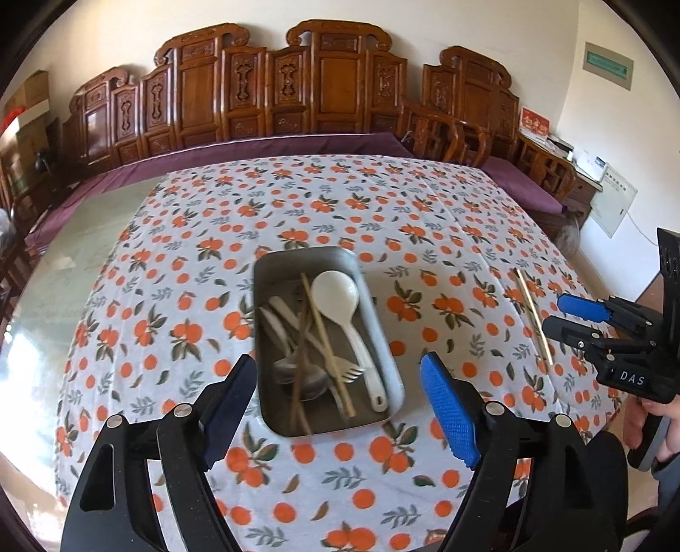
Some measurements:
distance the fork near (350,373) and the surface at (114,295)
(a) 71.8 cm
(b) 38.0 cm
b
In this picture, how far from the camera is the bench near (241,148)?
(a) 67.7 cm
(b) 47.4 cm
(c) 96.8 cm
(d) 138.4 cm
c
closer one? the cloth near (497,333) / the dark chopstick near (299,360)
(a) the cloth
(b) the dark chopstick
b
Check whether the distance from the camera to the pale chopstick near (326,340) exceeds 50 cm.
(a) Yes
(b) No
b
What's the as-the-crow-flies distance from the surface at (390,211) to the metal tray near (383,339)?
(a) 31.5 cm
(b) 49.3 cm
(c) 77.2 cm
a
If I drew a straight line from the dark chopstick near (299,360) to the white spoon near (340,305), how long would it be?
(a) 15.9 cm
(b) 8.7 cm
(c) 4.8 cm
b
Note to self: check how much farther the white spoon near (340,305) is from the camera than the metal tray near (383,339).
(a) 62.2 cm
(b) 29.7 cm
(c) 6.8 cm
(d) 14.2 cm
c
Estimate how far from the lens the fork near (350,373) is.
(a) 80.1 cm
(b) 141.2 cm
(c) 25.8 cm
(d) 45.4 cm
c
